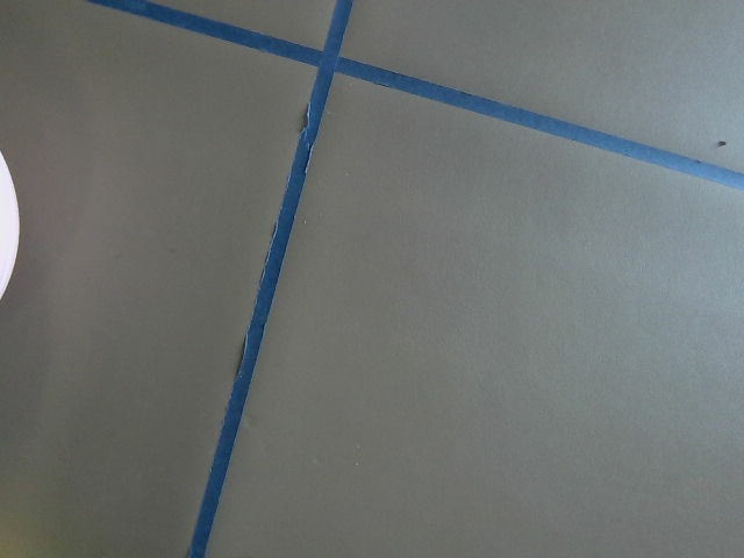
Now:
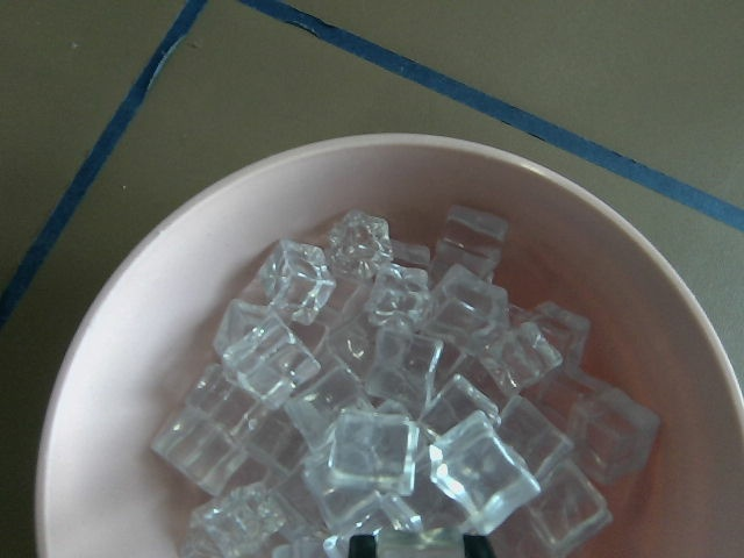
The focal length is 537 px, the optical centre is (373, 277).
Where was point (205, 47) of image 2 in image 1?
out of view
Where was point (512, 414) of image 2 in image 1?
out of view
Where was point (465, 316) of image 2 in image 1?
out of view
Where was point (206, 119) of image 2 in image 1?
out of view
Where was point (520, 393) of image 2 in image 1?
out of view
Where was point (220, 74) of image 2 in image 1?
out of view
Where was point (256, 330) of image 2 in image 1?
out of view
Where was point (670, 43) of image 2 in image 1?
out of view
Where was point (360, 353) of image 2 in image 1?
out of view
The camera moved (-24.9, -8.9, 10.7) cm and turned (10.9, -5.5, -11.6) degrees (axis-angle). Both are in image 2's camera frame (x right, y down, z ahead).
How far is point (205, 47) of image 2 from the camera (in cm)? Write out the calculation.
In image 1: out of view, so can't triangulate
Estimated depth ≈ 28.2 cm
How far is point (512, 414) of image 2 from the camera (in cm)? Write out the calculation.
In image 1: out of view, so can't triangulate
Estimated depth ≈ 18.7 cm
